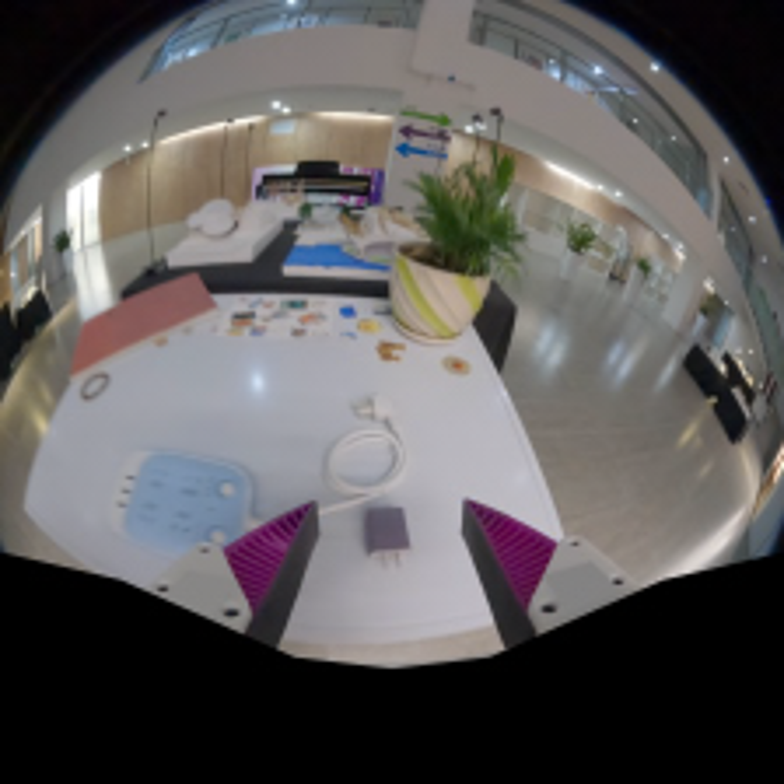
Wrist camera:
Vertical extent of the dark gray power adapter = 2.3 cm
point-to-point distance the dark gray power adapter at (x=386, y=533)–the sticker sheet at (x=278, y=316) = 45.3 cm
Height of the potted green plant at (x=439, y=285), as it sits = 33.6 cm
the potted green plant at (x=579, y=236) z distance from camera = 362.3 cm
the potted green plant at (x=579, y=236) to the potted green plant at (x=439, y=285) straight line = 480.9 cm
